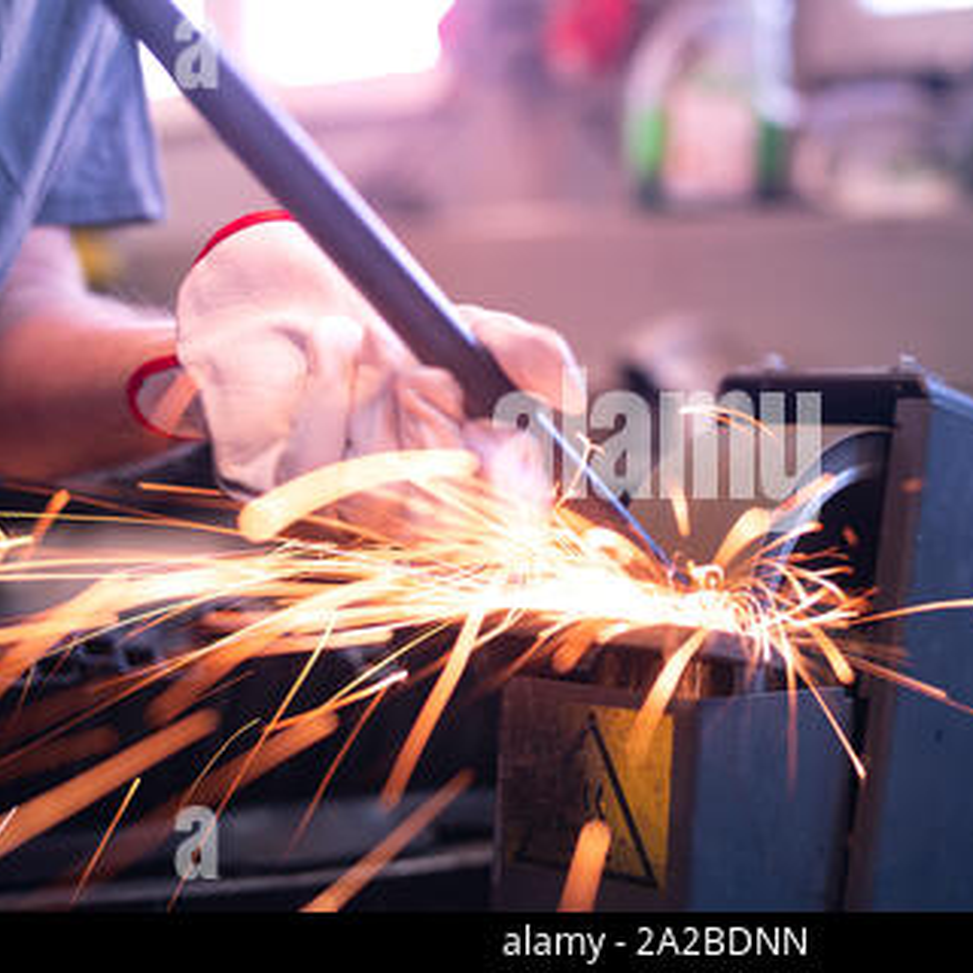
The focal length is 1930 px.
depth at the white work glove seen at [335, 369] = 78.2 centimeters
